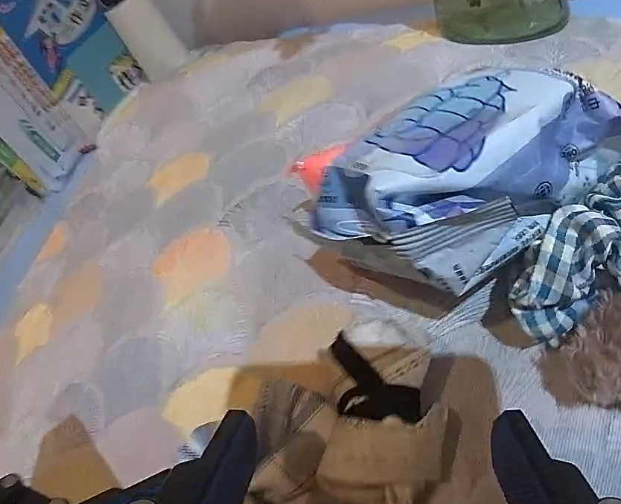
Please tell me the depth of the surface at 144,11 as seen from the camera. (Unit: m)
Its depth is about 0.380 m.
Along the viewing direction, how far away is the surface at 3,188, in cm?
41.1 cm from the camera.
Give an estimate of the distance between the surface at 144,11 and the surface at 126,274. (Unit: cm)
28.2 cm
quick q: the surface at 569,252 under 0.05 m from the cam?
no
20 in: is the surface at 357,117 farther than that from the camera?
no
